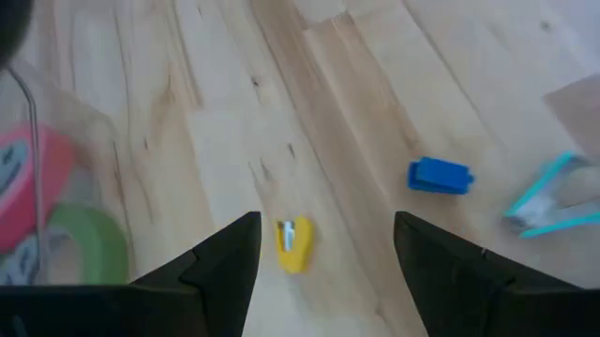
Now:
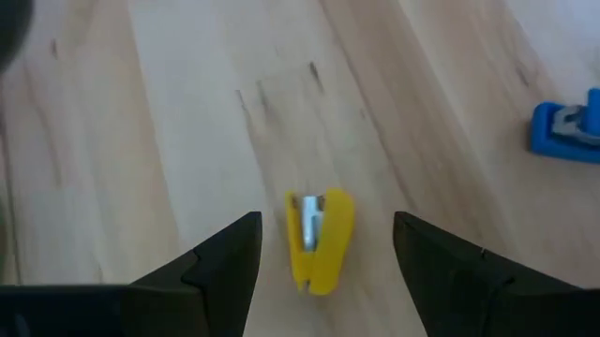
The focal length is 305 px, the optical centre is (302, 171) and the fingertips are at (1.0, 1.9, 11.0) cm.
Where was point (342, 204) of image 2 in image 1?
[303, 225]
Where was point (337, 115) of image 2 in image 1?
[304, 174]
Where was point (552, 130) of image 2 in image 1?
[416, 176]
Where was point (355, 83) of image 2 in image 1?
[314, 154]
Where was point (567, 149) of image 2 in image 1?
[424, 186]
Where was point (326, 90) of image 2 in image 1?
[297, 159]
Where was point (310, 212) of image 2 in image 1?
[288, 230]
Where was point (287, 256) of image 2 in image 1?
[275, 254]
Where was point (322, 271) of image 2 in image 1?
[292, 261]
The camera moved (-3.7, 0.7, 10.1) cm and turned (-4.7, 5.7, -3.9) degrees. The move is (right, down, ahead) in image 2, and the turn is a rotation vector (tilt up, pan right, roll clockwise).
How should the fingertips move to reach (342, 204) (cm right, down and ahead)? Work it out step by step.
In image 1: (303, 225)
Lens distortion: small
Corrected for the turn = (303, 225) rotated by (4.7, -5.7, 3.9) degrees = (270, 199)
Disparity in x = 270 - 342 = -72 px
Pixels from centre = 270 - 302 = -32 px
Depth = (focal length · move right - pixels from centre · move ahead) / disparity = (305 · (-3.7) - (-32) · 10.1) / (-72) = (-1128.5 - (-323.2)) / (-72) = -805.3 / (-72) = 11.2 cm
Right of the camera = (x - centre x) · depth / focal length = (342 - 302) · 11.2 / 305 = 1.5 cm
Down from the camera = (y - centre y) · depth / focal length = (204 - 171) · 11.2 / 305 = 1.2 cm
From the fingertips = (right, down, depth) - fingertips = (1.5, 1.2, 11.2) - (1.0, 1.9, 11.0) = (0.5, -0.7, 0.2) cm
Between the fingers? yes
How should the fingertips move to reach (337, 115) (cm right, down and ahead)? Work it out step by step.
In image 1: (304, 174)
Lens distortion: small
Corrected for the turn = (304, 174) rotated by (4.7, -5.7, 3.9) degrees = (274, 148)
Disparity in x = 274 - 337 = -63 px
Pixels from centre = 274 - 302 = -28 px
Depth = (focal length · move right - pixels from centre · move ahead) / disparity = (305 · (-3.7) - (-28) · 10.1) / (-63) = (-1128.5 - (-282.8)) / (-63) = -845.7 / (-63) = 13.4 cm
Right of the camera = (x - centre x) · depth / focal length = (337 - 302) · 13.4 / 305 = 1.5 cm
Down from the camera = (y - centre y) · depth / focal length = (115 - 171) · 13.4 / 305 = -2.5 cm
From the fingertips = (right, down, depth) - fingertips = (1.5, -2.5, 13.4) - (1.0, 1.9, 11.0) = (0.5, -4.4, 2.4) cm
Between the fingers? no
